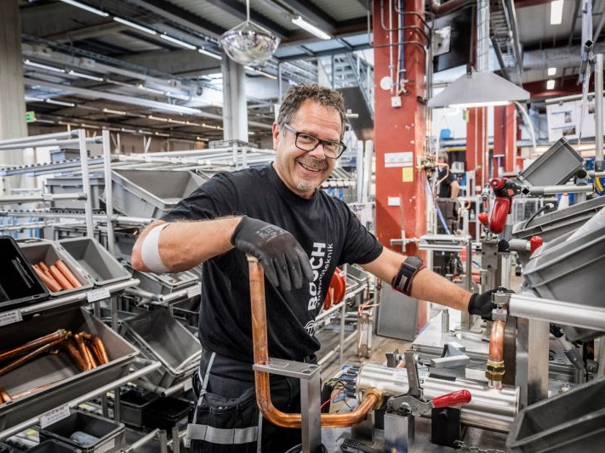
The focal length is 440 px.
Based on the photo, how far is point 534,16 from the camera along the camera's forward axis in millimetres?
8353

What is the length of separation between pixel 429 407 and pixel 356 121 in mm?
8141

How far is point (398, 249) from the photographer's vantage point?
16.6 feet

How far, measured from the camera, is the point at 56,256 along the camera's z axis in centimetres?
264

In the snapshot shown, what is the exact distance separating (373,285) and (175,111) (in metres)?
9.61

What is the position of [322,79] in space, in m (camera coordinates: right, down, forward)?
(0.44, -3.24, 9.73)

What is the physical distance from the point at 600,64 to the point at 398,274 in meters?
2.11

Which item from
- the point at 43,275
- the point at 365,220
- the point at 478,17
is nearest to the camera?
the point at 43,275

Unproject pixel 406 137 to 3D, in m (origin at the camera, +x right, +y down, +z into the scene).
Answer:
(1.15, -0.99, 4.85)

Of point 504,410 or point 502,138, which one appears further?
point 502,138

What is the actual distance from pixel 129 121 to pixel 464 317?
56.7 feet

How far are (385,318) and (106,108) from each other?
12.4 m

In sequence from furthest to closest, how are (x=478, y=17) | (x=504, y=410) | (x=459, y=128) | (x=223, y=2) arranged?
(x=459, y=128) > (x=223, y=2) > (x=478, y=17) > (x=504, y=410)

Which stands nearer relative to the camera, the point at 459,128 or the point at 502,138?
the point at 502,138

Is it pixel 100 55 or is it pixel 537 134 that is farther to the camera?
pixel 537 134

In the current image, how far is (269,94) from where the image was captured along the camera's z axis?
1159 centimetres

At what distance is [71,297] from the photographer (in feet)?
7.76

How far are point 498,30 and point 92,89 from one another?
828cm

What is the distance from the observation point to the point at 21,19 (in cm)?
706

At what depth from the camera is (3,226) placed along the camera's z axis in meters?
4.42

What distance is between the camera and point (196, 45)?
27.1 ft

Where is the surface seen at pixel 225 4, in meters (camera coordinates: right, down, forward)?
(-1.03, -3.01, 6.04)

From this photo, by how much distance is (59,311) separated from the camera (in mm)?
2508
